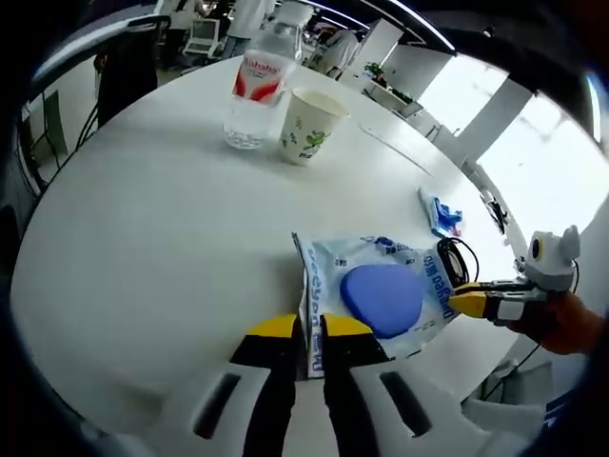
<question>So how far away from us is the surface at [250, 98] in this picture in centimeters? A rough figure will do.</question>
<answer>16 cm</answer>
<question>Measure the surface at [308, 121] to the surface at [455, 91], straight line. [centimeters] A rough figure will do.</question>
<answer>432 cm</answer>
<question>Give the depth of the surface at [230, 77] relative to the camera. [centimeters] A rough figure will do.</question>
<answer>34 cm</answer>
